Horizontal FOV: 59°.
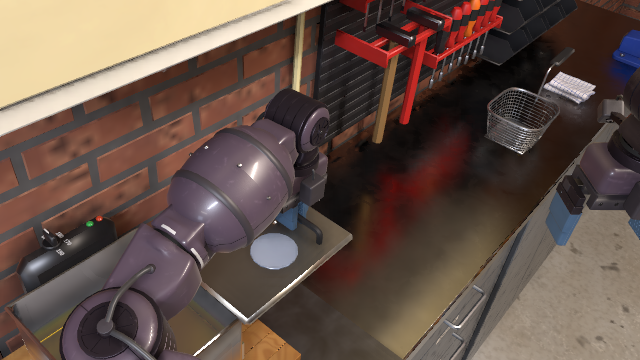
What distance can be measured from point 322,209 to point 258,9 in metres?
0.711

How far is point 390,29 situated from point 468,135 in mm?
494

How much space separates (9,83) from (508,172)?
3.954ft

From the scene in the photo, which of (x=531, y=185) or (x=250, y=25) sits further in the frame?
(x=531, y=185)

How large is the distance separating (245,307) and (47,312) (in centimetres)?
31.6

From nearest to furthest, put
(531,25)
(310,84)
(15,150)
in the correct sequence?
(15,150)
(310,84)
(531,25)

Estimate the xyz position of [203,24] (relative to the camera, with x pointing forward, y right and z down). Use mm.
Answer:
(525, -108, -144)

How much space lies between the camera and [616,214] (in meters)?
2.699

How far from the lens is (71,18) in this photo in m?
0.421

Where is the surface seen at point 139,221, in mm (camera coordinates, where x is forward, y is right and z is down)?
(987, -313, 72)

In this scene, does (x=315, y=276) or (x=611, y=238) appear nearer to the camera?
(x=315, y=276)

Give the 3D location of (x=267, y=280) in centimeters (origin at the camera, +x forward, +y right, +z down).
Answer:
(78.8, -7.3, 13.9)

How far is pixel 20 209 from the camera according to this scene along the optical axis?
78.6 cm

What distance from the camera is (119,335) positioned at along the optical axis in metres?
0.532

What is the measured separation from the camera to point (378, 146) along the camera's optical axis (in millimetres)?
1433

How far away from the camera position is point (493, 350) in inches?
81.26

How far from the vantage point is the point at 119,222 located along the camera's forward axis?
949 mm

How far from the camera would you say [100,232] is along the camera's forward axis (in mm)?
857

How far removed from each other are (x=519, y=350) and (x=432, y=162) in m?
1.047

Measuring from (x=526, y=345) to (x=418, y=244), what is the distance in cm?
116.5

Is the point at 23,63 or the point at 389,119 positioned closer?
the point at 23,63

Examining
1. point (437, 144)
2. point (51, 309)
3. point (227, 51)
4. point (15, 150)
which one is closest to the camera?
point (15, 150)

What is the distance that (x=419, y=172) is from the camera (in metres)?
1.367
